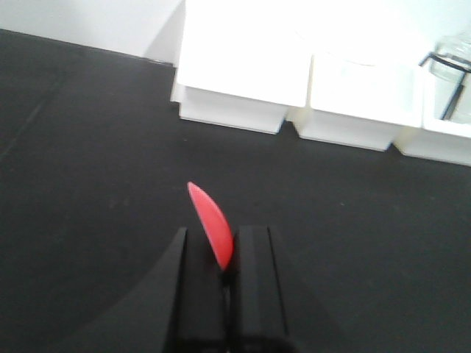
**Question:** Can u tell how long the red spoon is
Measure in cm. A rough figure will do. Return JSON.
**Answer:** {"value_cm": 2}

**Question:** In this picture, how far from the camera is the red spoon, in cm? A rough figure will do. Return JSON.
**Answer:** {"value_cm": 10}

